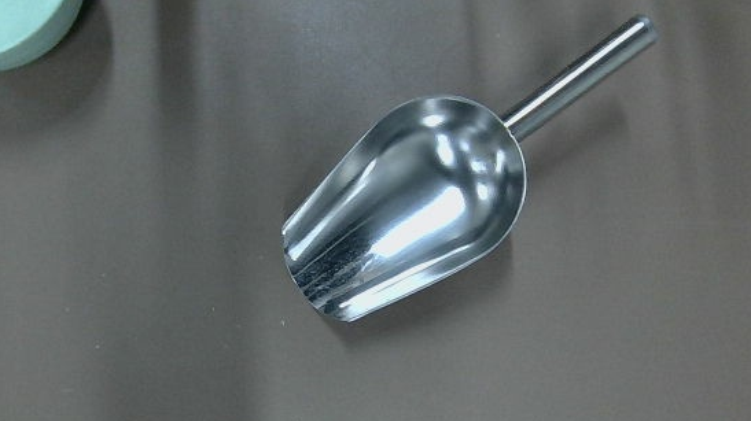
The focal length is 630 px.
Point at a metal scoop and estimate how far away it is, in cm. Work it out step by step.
Pixel: (426, 195)
Endpoints: (444, 96), (510, 227)
Size in the image = √((510 − 444)² + (227 − 96)²) = 147 px
Physical size ≈ 8.2 cm
Distance = focal length × physical size / size in the image = 630 × 8.2 / 147 = 35.1 cm
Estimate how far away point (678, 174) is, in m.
0.388
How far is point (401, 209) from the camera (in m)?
0.365
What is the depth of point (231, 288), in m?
0.391
